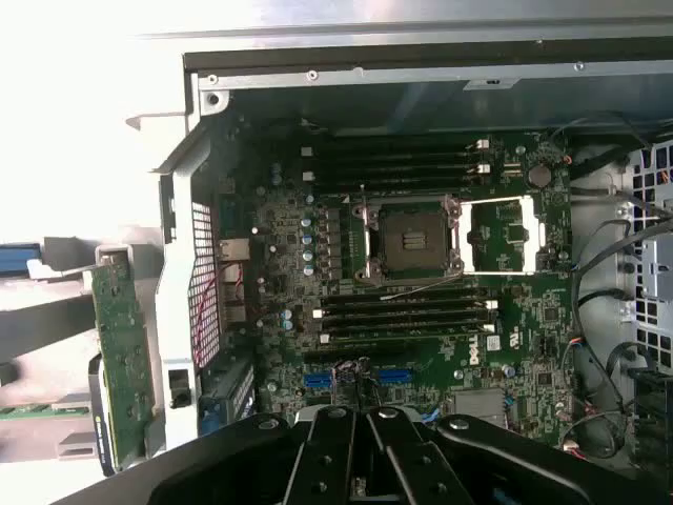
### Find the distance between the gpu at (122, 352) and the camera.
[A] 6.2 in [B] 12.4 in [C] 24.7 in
[B] 12.4 in

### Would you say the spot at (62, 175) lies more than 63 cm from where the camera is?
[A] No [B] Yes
[A] No

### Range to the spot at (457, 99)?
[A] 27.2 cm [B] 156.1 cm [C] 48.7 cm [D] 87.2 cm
[A] 27.2 cm

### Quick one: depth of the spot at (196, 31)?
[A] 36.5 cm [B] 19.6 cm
[A] 36.5 cm

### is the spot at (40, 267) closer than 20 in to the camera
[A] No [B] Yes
[B] Yes

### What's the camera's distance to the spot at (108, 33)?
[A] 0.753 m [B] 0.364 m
[B] 0.364 m

